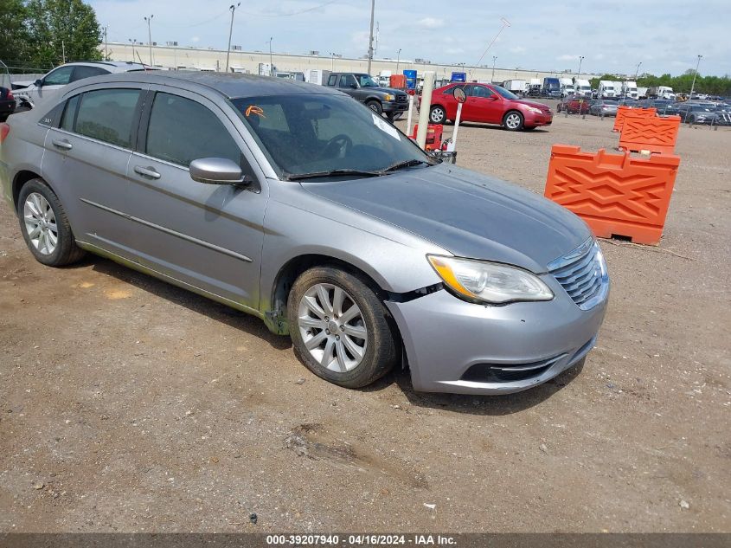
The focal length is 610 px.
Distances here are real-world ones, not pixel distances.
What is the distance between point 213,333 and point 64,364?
3.13 ft

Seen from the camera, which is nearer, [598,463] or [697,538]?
[697,538]

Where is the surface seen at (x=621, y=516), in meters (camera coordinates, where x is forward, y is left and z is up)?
(2.72, -1.14, -1.08)

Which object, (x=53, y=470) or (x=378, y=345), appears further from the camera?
(x=378, y=345)

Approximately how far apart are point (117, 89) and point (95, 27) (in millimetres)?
57149

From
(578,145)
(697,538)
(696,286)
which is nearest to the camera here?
(697,538)

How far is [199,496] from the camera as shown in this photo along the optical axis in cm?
270

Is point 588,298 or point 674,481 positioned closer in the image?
point 674,481

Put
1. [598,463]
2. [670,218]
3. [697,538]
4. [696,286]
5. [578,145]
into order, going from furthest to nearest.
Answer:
[578,145], [670,218], [696,286], [598,463], [697,538]

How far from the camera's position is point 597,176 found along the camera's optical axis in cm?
733

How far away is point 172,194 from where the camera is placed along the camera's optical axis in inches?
160

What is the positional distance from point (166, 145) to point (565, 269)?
2.76m

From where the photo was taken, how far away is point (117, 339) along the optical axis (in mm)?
4125

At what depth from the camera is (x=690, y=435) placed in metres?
3.38

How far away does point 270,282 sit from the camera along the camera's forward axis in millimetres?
3707

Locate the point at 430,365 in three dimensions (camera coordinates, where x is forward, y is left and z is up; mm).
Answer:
(3223, -343, -484)

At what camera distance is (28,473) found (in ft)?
9.16

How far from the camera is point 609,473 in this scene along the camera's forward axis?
3.01 metres

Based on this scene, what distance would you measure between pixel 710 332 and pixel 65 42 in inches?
2145

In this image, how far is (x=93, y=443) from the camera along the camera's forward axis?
303 cm

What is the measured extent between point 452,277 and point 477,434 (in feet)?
2.87

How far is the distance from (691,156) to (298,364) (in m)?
17.3

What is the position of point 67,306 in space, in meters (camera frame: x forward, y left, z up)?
(4.59, 2.25, -0.25)
